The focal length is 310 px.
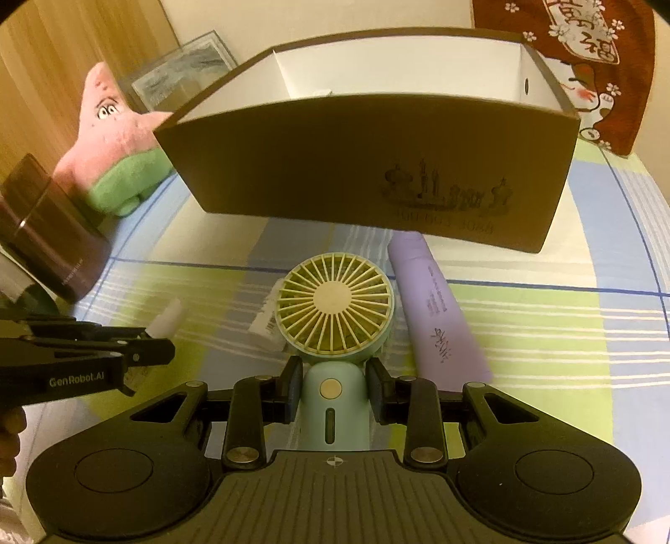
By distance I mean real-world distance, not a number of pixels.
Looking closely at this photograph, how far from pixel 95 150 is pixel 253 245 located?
0.286 meters

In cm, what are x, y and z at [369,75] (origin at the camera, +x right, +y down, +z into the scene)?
(4.8, -28.5, 34.7)

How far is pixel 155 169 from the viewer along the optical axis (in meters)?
0.375

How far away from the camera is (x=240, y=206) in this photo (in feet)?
0.978

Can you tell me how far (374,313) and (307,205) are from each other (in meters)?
0.156

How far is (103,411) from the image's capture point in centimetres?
21.7

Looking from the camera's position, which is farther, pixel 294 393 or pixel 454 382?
pixel 454 382

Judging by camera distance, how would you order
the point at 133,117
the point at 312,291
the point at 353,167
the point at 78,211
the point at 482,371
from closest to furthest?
the point at 312,291 < the point at 482,371 < the point at 353,167 < the point at 78,211 < the point at 133,117

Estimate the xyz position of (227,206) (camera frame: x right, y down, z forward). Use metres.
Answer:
(-0.110, -0.087, 0.305)

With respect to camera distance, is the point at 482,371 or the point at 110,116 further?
the point at 110,116

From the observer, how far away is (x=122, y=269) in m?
0.324

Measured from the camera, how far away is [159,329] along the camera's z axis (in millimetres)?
199

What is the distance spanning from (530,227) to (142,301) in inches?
13.89

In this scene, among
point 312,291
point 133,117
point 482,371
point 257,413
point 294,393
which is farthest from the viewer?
point 133,117

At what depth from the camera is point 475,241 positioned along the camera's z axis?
0.728ft

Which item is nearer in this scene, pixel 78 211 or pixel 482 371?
pixel 482 371

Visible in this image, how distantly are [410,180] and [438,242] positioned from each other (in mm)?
59

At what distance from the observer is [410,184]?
20.1 centimetres

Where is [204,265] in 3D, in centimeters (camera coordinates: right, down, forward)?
(-12.4, -2.3, 28.5)

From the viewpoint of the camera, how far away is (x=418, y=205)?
0.216m

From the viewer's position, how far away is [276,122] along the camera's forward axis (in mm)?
191

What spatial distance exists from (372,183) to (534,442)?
19.5cm

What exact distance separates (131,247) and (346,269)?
330mm
